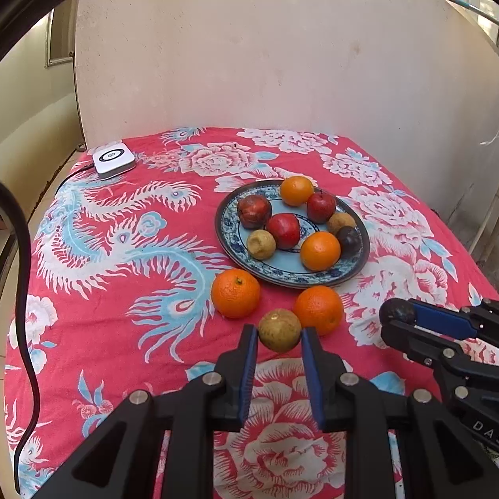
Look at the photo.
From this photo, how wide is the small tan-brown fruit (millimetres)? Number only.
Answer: 23
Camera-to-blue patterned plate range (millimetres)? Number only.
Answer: 207
